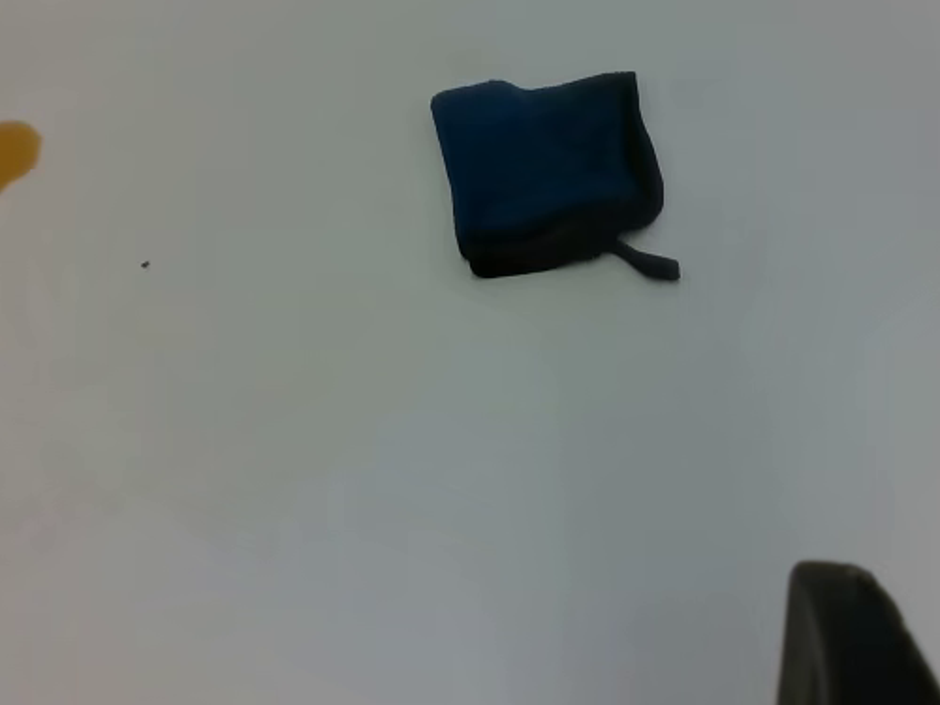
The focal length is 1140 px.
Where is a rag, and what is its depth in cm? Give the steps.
Position in the image: (544, 170)
Endpoints: (453, 206), (656, 166)
Size in pixels = √((656 - 453)² + (206 - 166)²) = 207 px
True size ≈ 10.5 cm
Depth = focal length × true size / size in pixels = 1140 × 10.5 / 207 = 57.8 cm
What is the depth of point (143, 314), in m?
0.57
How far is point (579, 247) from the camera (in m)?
0.57
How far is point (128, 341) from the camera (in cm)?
55.9
